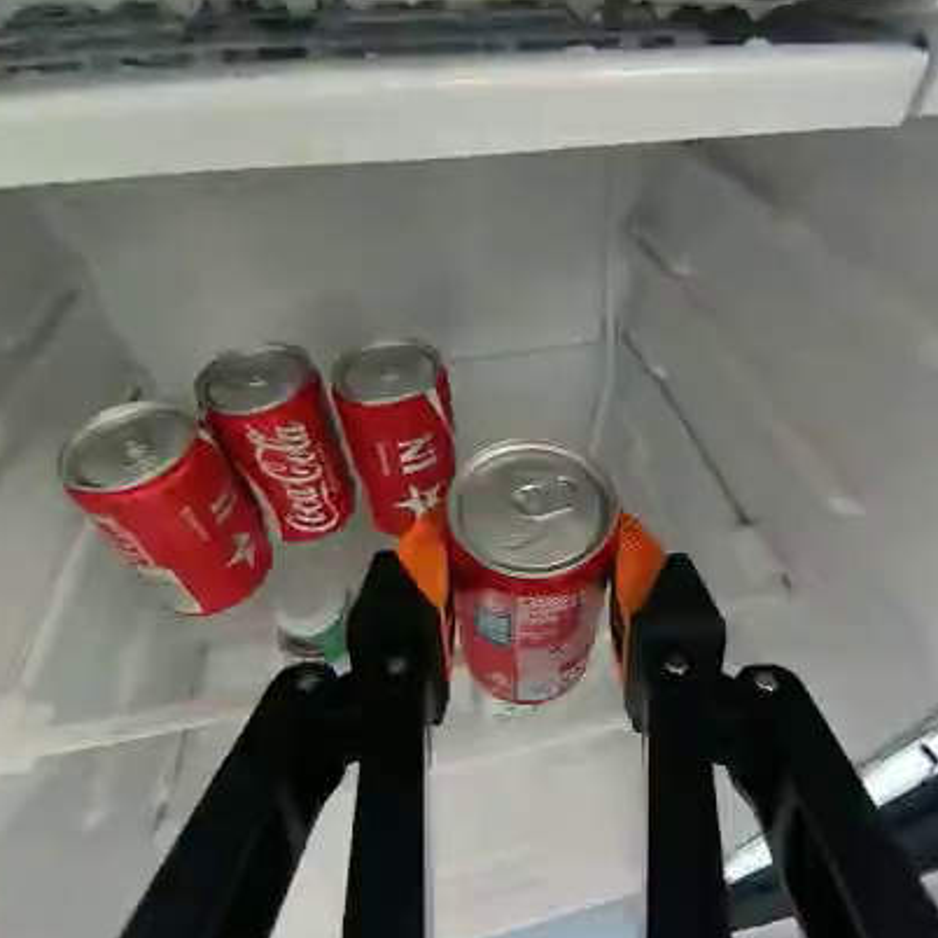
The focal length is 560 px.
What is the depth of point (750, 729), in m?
0.12
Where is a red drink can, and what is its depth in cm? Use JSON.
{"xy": [530, 642], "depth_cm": 14.6}
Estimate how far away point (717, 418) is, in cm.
35.5
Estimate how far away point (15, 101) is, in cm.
9.9
